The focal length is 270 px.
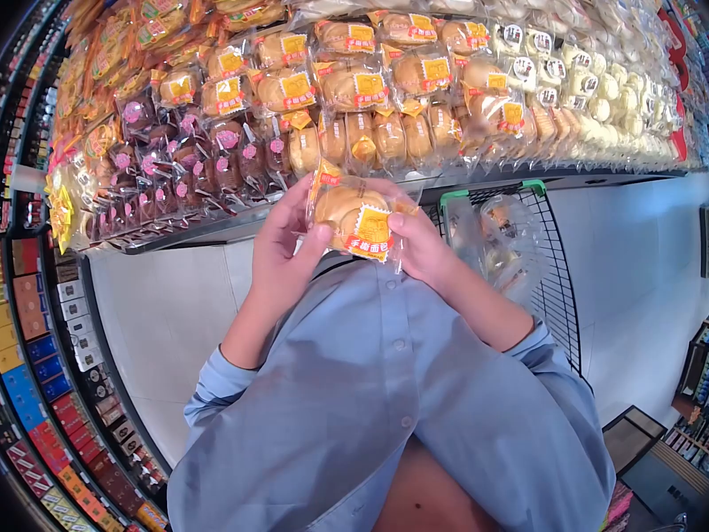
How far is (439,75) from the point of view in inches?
12.10

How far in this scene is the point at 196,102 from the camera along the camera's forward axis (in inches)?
13.76

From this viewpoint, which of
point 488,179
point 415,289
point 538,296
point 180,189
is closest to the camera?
point 415,289

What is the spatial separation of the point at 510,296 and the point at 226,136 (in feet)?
2.992

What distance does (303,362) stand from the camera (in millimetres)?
264

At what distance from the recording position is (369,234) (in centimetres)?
27.1

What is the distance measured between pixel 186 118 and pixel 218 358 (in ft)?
1.354

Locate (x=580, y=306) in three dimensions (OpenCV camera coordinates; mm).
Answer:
(1793, 337, 1600)

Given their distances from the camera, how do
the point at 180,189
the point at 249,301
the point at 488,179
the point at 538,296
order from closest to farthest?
the point at 249,301 → the point at 180,189 → the point at 488,179 → the point at 538,296

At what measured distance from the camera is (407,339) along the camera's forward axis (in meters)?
0.272

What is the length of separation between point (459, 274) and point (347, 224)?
166 mm

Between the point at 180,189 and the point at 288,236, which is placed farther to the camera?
the point at 180,189

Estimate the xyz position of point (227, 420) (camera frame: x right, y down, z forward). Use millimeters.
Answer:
(-128, 154, 220)

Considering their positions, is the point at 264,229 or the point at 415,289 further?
the point at 415,289

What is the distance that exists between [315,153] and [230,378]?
1.123 ft

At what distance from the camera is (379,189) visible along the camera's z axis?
1.013 feet

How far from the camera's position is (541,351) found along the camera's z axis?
29.7 cm

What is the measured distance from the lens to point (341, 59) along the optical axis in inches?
13.10

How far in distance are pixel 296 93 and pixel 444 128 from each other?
234mm

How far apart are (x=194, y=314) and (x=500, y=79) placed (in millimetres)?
1962

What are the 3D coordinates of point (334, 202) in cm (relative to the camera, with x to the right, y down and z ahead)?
(-2.0, -6.3, 26.8)

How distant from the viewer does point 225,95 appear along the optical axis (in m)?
0.322

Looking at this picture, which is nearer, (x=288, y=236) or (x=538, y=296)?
(x=288, y=236)
